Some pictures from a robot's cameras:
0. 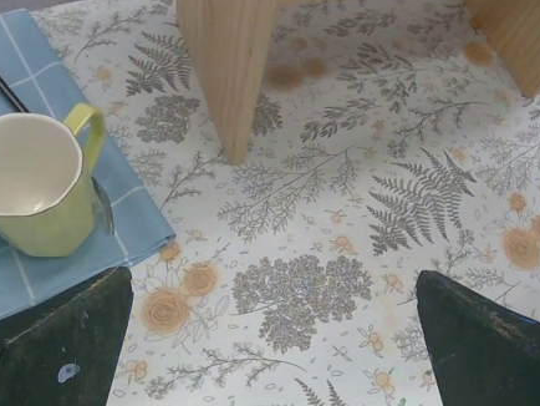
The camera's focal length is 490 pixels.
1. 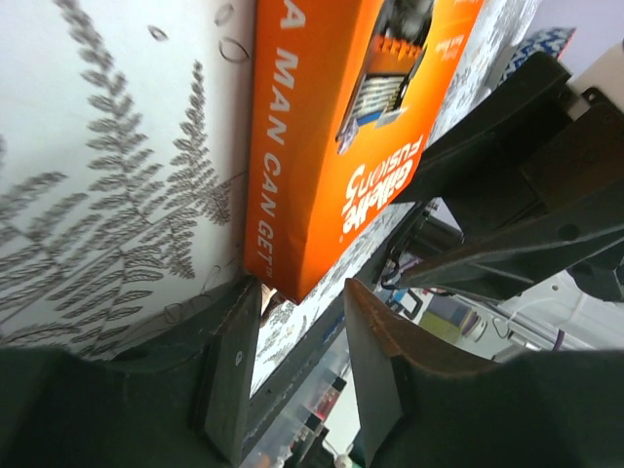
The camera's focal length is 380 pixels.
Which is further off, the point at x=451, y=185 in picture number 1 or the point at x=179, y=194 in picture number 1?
the point at x=451, y=185 in picture number 1

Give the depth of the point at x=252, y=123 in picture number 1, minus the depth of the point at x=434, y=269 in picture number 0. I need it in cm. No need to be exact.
-38 centimetres

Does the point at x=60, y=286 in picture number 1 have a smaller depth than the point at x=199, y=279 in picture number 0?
yes

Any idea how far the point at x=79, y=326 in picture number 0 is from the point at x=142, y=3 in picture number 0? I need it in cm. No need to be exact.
approx. 54 centimetres

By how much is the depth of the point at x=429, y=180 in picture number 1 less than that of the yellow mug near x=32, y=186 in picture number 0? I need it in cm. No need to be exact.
14 centimetres

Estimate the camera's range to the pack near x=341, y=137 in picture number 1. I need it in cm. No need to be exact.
approx. 9 centimetres

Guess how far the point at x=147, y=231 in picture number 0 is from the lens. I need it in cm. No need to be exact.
approx. 44 centimetres

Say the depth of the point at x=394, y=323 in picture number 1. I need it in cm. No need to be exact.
approx. 9 centimetres

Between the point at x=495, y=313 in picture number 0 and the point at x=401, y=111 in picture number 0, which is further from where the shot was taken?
the point at x=401, y=111 in picture number 0

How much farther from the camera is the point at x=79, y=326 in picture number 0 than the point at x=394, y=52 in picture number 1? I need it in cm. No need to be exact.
2 centimetres

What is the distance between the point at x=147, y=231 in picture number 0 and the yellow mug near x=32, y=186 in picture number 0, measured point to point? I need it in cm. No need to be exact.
approx. 11 centimetres

